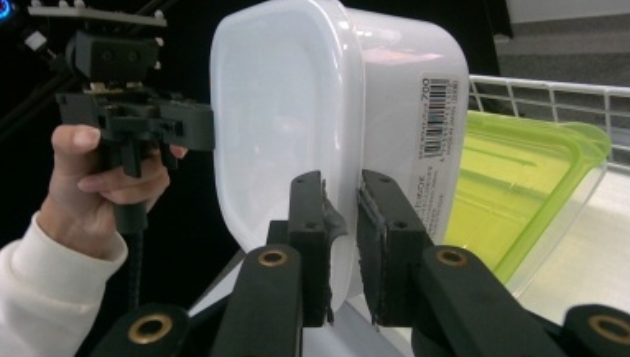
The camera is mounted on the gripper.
Q1. Between pixel x=153, y=60 and pixel x=5, y=224, which is further from where the shot was taken?
A1. Pixel x=5, y=224

Q2. What is the depth value of pixel x=84, y=285? I need it in centimeters. No need to be exact.
A2. 31 cm

Q3. Relative to the camera, is pixel x=97, y=250 farther off than pixel x=421, y=147? (yes/no)
A3. Yes

Q4. checking depth order, pixel x=257, y=120 or pixel x=426, y=9 nearer the camera?
A4. Pixel x=257, y=120

Q5. Measure the straight-line distance from pixel x=421, y=147 to pixel x=84, y=285. I need it in centimeters. No need to be exact.
A5. 32 cm

Q6. need distance pixel x=257, y=120 to pixel x=97, y=250
I need it in centimeters. No need to be exact.
A6. 23 cm

